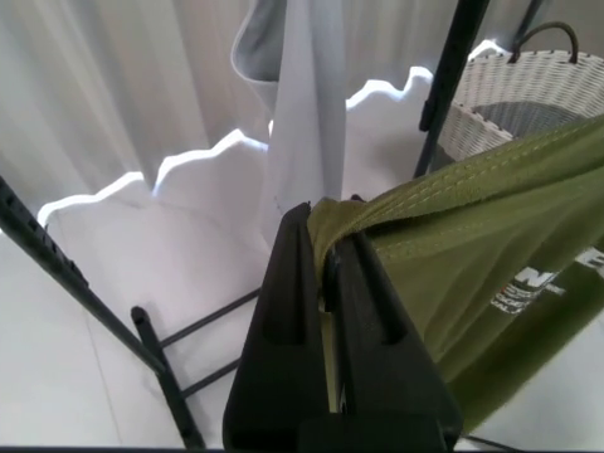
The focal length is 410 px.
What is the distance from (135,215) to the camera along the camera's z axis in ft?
4.271

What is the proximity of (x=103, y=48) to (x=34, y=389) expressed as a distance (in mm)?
883

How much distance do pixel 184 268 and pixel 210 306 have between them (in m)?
0.152

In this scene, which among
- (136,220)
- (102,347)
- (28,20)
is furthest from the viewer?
(136,220)

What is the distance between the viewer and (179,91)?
4.067ft

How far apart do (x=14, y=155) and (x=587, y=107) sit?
1.520m

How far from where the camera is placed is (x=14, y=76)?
3.139ft

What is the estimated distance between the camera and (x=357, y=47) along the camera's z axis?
1.480 metres

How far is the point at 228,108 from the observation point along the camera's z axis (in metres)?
1.389

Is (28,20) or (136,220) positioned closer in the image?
(28,20)

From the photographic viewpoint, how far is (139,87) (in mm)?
1158

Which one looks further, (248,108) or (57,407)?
(248,108)

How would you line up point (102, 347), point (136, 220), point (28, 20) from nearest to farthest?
point (28, 20)
point (102, 347)
point (136, 220)

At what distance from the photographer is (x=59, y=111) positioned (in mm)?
1081

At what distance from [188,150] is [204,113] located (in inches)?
5.98

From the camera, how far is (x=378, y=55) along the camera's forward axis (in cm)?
157.6

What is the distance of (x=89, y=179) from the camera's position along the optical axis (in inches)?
50.61

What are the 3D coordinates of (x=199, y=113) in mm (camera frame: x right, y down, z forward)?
(-337, -371, 1335)

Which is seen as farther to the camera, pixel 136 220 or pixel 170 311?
pixel 136 220

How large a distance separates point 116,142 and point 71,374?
0.680 m

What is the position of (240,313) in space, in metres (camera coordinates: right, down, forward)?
(-0.165, 0.237, 1.102)

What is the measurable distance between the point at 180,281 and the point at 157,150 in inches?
18.71

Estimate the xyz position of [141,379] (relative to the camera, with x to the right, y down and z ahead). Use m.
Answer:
(-0.398, 0.381, 0.995)
